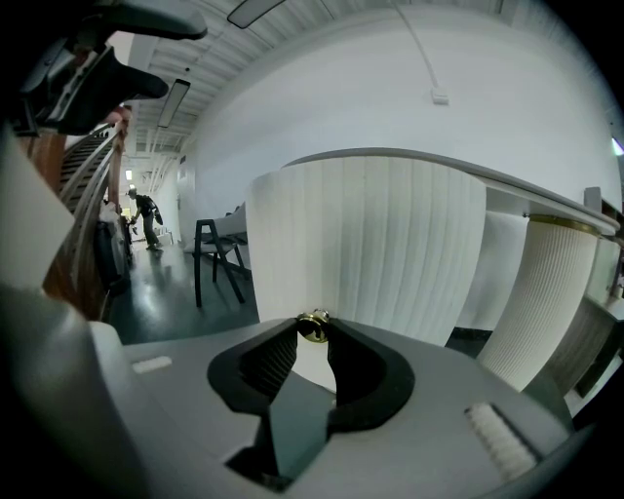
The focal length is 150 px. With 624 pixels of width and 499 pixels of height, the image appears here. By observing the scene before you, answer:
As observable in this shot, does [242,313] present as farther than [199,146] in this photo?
No

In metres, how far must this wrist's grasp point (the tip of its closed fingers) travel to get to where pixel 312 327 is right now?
0.012

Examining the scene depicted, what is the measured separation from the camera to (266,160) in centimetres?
101.6

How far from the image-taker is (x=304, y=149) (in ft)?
2.777

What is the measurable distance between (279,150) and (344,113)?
1.699 ft

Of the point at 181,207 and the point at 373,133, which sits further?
the point at 181,207

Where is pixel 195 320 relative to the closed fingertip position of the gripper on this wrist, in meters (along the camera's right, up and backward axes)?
(-0.776, -0.428, -0.649)

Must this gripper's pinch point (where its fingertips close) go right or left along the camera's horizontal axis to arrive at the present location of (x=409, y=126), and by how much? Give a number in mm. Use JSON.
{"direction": "right", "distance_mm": 490}

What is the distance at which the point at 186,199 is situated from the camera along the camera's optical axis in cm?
206.7

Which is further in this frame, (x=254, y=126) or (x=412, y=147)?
(x=254, y=126)

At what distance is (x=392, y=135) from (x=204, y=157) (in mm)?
2247

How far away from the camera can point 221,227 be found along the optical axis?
83.6 cm

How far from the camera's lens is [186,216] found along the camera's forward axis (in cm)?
216.5

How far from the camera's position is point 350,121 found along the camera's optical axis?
2.193ft

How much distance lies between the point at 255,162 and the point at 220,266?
4.058 ft

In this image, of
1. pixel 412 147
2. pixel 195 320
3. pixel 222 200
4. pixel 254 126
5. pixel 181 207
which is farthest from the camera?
pixel 181 207

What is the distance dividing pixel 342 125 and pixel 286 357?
1.015m

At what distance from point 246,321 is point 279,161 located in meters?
1.115

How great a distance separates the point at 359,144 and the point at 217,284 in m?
1.547

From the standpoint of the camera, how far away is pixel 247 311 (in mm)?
897

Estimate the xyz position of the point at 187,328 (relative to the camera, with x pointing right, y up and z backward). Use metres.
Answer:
(-0.785, -0.507, -0.675)

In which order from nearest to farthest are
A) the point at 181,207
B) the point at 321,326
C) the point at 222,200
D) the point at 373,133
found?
the point at 321,326
the point at 373,133
the point at 222,200
the point at 181,207

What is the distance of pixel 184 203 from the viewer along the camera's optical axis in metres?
2.148

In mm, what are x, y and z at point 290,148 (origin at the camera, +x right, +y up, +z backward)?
(-163, 691, -897)

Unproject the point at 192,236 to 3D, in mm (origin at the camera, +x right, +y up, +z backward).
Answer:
(-2112, 201, -2126)

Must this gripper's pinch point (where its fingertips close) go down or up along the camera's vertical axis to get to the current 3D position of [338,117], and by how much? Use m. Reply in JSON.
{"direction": "up", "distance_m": 0.830}

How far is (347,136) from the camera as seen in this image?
70.2 centimetres
